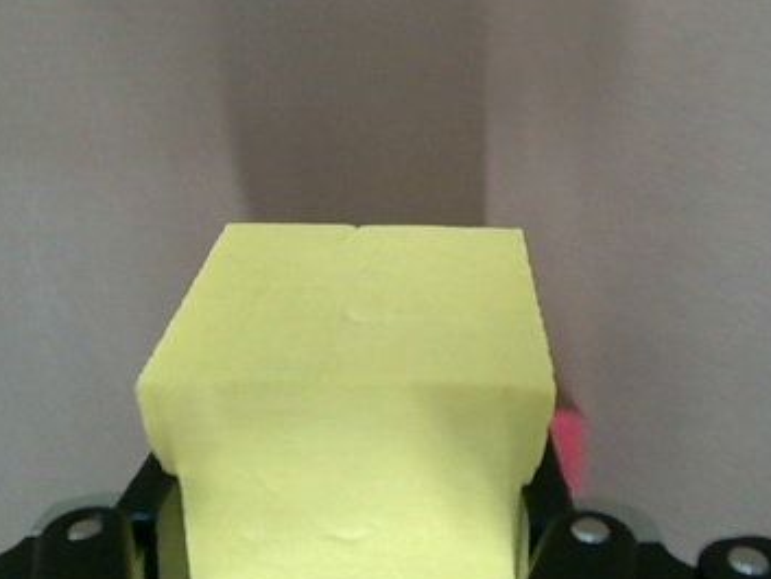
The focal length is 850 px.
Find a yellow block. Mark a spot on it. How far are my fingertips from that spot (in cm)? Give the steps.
Where the fingertips would meet: at (360, 484), depth ≈ 16.4 cm
Yellow block: at (346, 385), depth ≈ 12.2 cm
Ahead = object depth - fingertip depth = 12.2 - 16.4 = -4.2 cm
Right of the fingertips ≈ 0.1 cm
Down from the fingertips ≈ -3.0 cm
Total distance = √(ahead² + right² + down²) = √((-4.2)² + 0.1² + (-3.0)²) = 5.2 cm
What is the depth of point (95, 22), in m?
0.244
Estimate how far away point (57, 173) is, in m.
0.262
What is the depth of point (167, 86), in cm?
24.3
